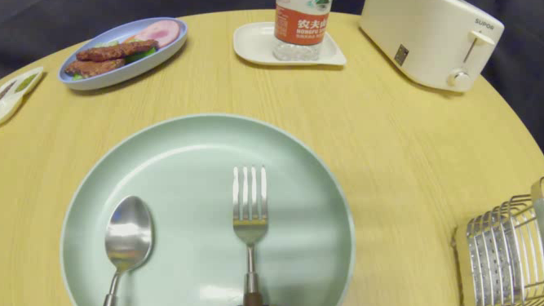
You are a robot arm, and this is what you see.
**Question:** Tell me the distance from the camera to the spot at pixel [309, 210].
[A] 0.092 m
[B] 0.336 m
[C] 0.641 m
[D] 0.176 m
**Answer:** [D] 0.176 m

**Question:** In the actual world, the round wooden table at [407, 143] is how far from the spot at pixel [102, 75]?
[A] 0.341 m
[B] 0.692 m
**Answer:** [A] 0.341 m

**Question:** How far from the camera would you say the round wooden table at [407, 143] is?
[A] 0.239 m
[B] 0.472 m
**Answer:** [A] 0.239 m

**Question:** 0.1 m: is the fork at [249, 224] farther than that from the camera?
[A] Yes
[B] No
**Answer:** [A] Yes

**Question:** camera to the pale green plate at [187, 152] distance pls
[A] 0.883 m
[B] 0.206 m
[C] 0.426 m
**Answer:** [B] 0.206 m

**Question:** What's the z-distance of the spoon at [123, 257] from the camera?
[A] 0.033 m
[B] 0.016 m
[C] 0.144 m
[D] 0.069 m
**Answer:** [C] 0.144 m

